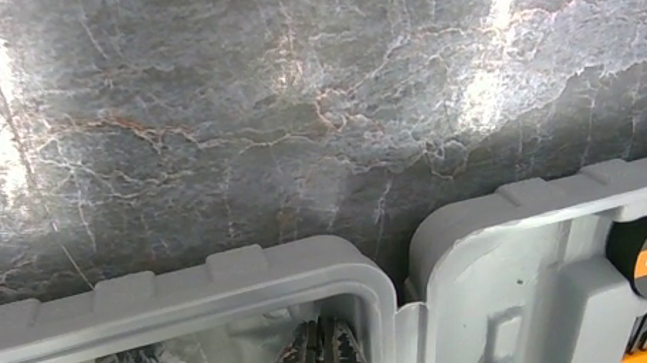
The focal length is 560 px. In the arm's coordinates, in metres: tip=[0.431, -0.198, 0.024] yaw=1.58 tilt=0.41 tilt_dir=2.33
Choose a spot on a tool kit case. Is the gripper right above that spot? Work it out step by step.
Tool kit case: pixel (576, 306)
Going straight down, the gripper lands at: (307, 308)
Error right in the image ≈ 0.084 m
Error up in the image ≈ -0.010 m
Image right, in the arm's axes = (cos(yaw), sin(yaw)) = (cos(1.58), sin(1.58)) = (-0.009, 1.000)
Image up, in the arm's axes = (-sin(yaw), cos(yaw)) = (-1.000, -0.009)
Move = error right × image right + error up × image up = 0.084 × (-0.009, 1.000) + (-0.010) × (-1.000, -0.009) = (0.009, 0.084) m
Goal = tip + move = (0.431, -0.198) + (0.009, 0.084) = (0.440, -0.114) m
Distance to move = √(0.009² + 0.084²) = 0.084 m
Lined up (within 0.02 m)? 0.084 ≥ 0.02, so no
